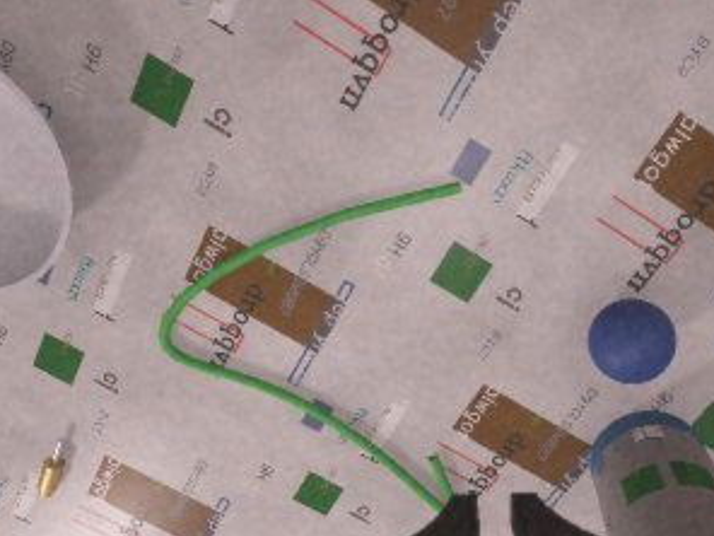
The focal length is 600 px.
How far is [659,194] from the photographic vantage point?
256 millimetres

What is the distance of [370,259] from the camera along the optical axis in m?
0.296

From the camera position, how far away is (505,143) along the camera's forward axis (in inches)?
10.49

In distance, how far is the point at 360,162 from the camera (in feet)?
0.931

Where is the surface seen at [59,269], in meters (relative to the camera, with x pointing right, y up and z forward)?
(-0.145, -0.003, 0.334)

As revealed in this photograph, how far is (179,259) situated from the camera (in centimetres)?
31.8

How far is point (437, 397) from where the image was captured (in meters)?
0.309

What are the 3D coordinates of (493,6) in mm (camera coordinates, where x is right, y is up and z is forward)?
(60, 107, 253)

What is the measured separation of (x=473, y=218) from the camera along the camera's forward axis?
27.9 centimetres

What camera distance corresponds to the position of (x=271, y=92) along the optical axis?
284mm

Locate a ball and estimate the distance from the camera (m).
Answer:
(633, 341), 0.239 m

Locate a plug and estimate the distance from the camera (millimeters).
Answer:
(51, 472), 362 millimeters
